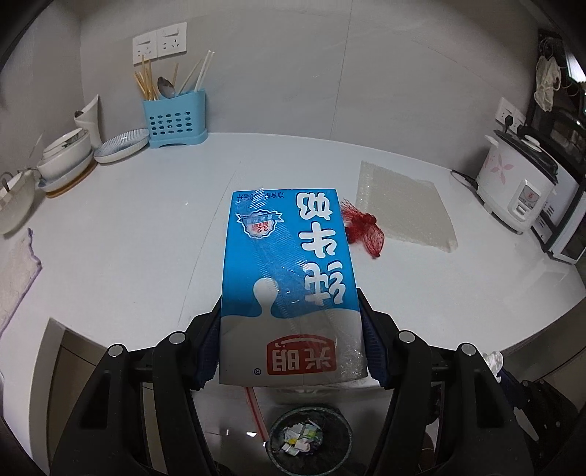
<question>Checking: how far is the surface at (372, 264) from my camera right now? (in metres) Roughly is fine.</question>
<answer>0.27 m from the camera.</answer>
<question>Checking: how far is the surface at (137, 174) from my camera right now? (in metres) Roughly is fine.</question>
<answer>0.37 m from the camera.</answer>
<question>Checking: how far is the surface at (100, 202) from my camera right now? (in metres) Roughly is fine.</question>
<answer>0.31 m from the camera.</answer>
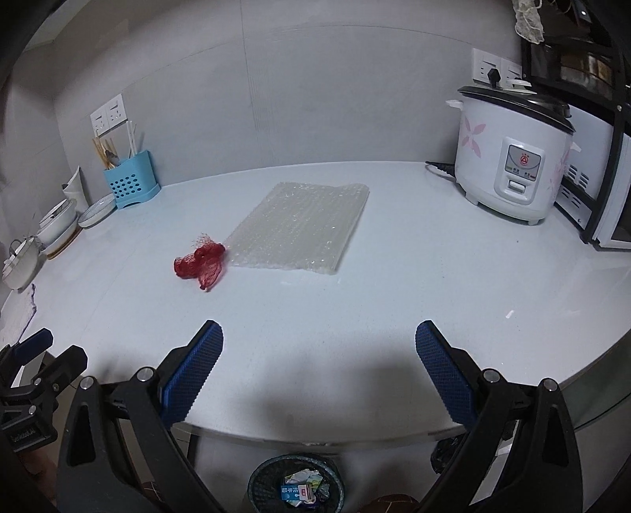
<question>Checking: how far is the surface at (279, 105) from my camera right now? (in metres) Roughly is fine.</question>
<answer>0.46 m from the camera.</answer>
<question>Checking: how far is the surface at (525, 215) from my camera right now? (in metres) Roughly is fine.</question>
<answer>0.30 m from the camera.</answer>
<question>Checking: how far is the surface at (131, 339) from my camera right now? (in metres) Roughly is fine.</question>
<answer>0.21 m from the camera.</answer>
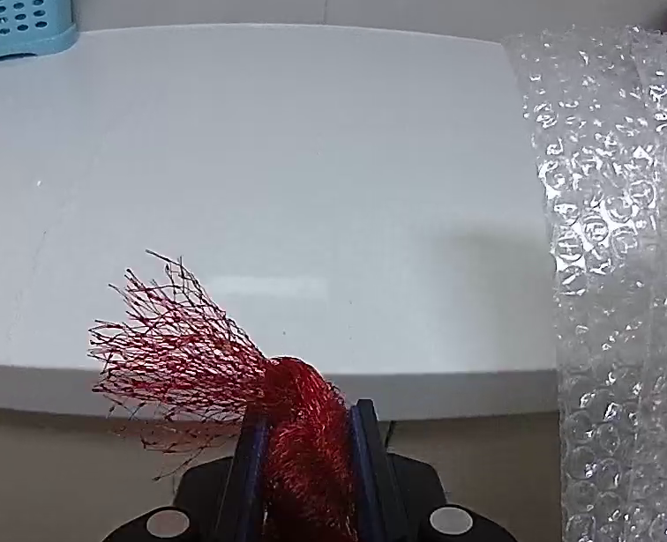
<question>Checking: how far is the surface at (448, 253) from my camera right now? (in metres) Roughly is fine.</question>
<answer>0.30 m from the camera.</answer>
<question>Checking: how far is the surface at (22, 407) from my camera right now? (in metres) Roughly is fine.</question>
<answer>0.24 m from the camera.</answer>
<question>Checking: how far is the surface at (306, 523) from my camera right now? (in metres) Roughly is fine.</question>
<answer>0.10 m from the camera.</answer>
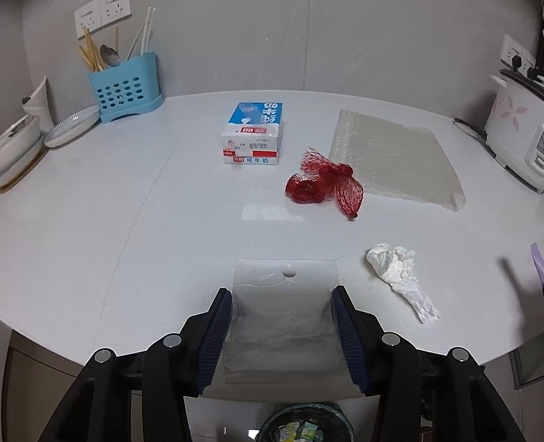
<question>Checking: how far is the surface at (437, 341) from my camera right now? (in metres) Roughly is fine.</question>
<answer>0.14 m from the camera.</answer>
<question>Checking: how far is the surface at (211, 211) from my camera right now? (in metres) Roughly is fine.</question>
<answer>0.23 m from the camera.</answer>
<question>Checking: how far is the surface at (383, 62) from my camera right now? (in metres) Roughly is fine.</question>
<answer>0.41 m from the camera.</answer>
